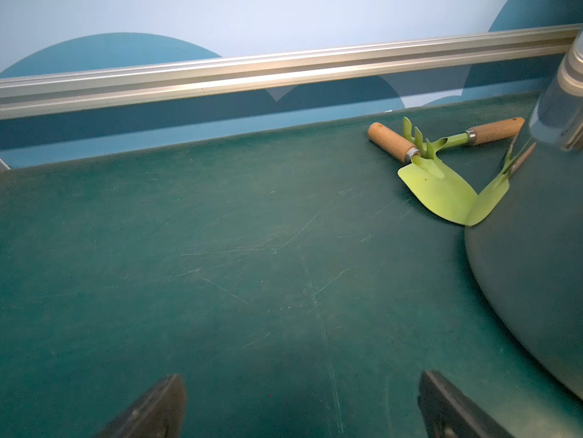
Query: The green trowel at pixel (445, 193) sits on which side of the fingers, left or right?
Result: Right, that's it.
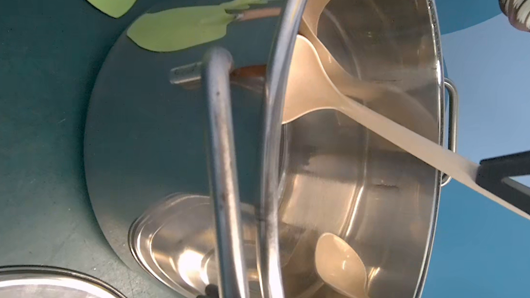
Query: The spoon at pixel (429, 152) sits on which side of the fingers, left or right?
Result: Right, that's it.
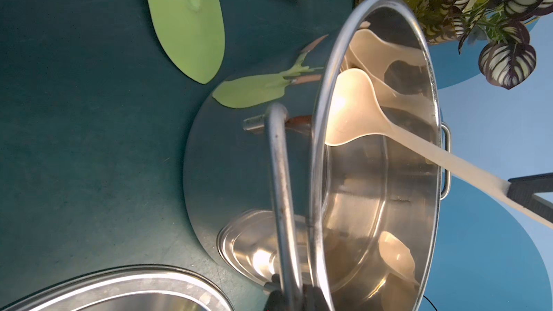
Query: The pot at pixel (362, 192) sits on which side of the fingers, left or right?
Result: Right, that's it.
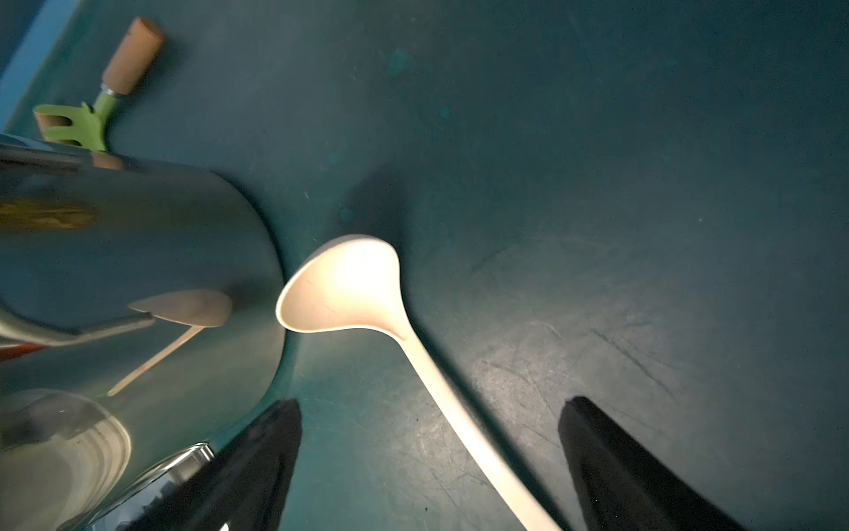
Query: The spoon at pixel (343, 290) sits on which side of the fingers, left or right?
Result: Left, that's it.
